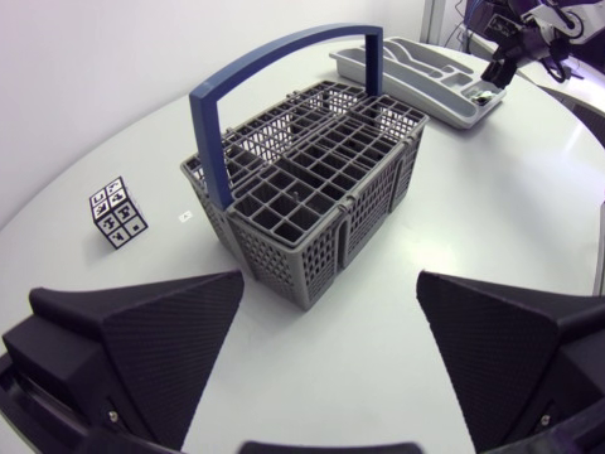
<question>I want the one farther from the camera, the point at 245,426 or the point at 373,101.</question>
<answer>the point at 373,101</answer>
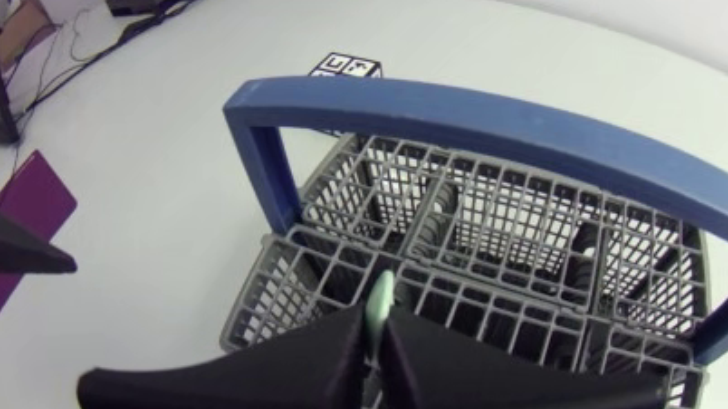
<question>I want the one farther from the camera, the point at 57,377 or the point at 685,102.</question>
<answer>the point at 685,102</answer>
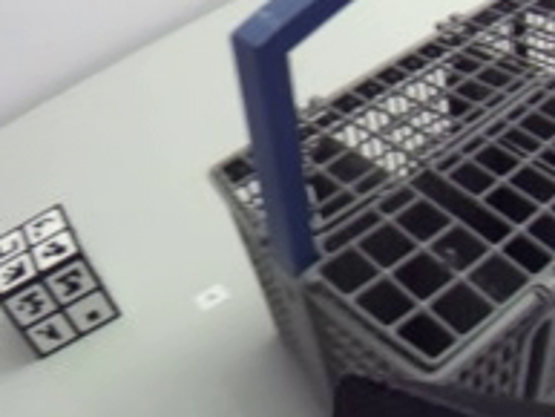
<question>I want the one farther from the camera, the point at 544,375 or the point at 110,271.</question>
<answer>the point at 110,271</answer>
